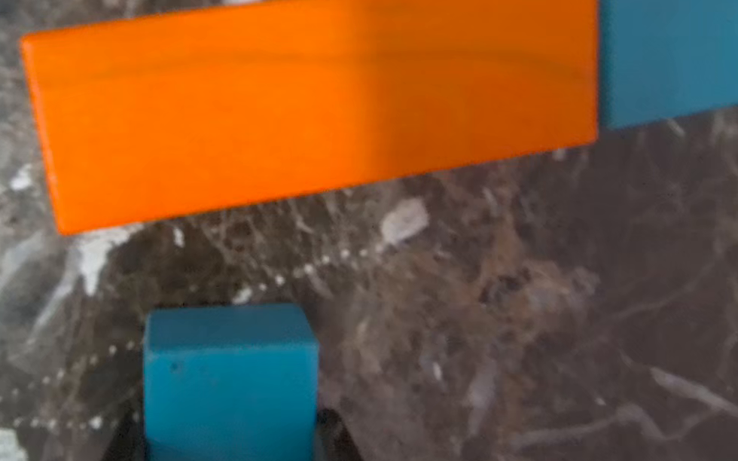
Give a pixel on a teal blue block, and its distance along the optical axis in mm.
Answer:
[230,371], 81 mm

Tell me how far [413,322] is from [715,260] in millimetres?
69

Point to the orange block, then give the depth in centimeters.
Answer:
[315, 96], 7.6 centimeters

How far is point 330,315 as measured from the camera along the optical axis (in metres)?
0.105

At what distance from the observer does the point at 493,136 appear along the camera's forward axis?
89 millimetres

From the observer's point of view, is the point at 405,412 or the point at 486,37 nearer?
the point at 486,37

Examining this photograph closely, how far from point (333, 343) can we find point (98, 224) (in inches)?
2.13

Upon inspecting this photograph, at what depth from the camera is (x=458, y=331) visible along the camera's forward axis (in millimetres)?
117

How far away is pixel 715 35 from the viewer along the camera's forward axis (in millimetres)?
98

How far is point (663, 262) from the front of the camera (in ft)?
0.428

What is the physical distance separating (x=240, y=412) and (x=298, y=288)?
0.081 feet

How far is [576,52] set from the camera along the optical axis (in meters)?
0.090

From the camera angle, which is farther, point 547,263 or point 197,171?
point 547,263

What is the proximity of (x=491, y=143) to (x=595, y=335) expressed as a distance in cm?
5.9

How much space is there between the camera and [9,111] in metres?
0.070

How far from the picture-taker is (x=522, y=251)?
0.382 feet

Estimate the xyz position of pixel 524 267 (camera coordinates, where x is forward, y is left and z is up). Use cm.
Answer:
(11.8, -2.9, -0.6)

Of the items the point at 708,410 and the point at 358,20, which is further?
the point at 708,410

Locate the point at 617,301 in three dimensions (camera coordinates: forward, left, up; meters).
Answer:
(0.129, -0.050, -0.013)
